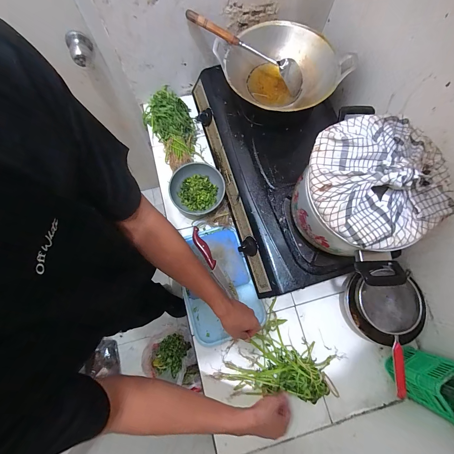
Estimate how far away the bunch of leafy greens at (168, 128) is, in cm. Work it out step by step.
Endpoints: (154, 93), (192, 161)
Actual span ≈ 24.6 cm
Span in pixels = √((192 − 154)² + (161 − 93)²) = 78 px
Focal length ≈ 240 px
Depth = focal length × actual span ÷ span in pixels = 240 × 24.6 ÷ 78 = 75.7 cm
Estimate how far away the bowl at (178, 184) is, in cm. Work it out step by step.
Endpoints: (168, 189), (225, 189)
Actual span ≈ 16.9 cm
Span in pixels = 225 − 168 = 57 px
Depth = focal length × actual span ÷ span in pixels = 240 × 16.9 ÷ 57 = 71.2 cm
